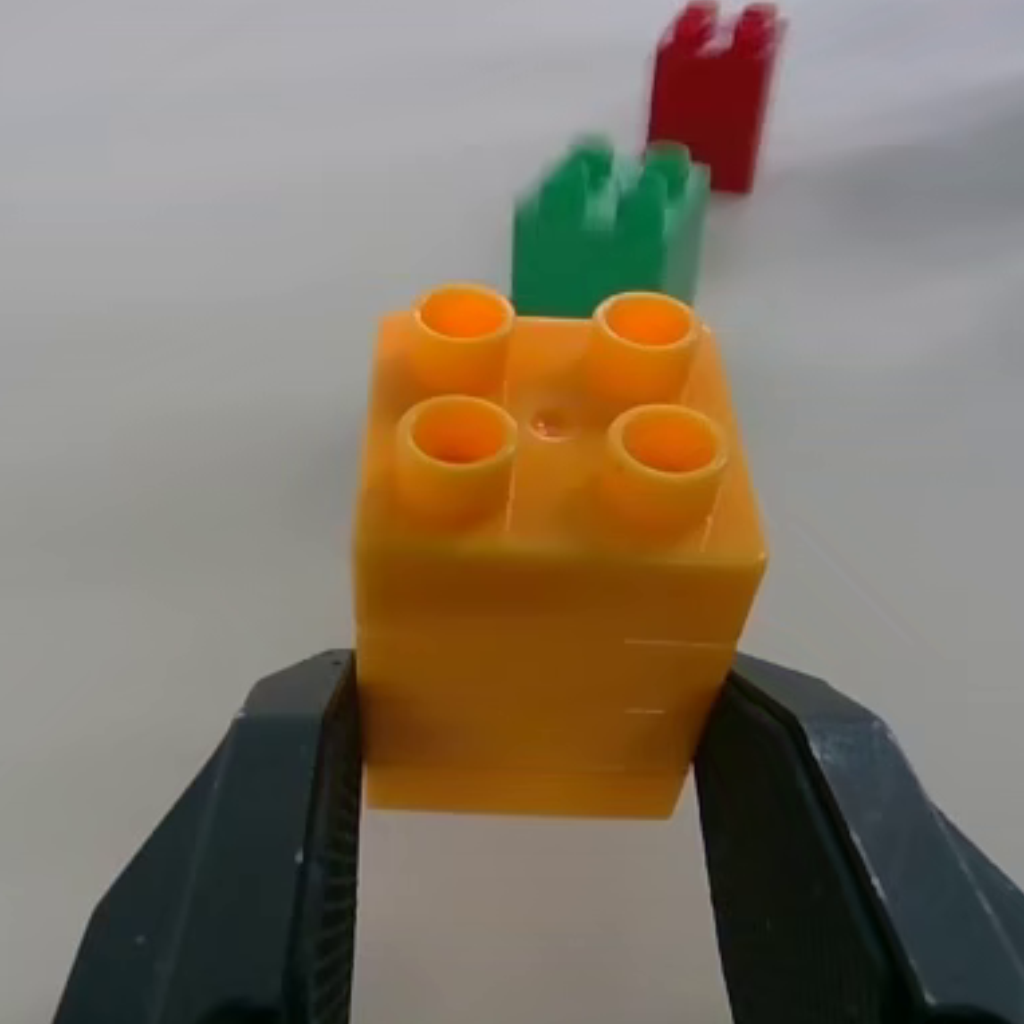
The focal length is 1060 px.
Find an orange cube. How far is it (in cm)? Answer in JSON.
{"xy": [556, 550], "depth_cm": 8.4}
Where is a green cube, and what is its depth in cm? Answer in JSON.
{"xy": [609, 226], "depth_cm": 20.7}
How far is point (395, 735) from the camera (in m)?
0.100
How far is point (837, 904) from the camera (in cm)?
6.5
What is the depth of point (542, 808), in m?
0.105
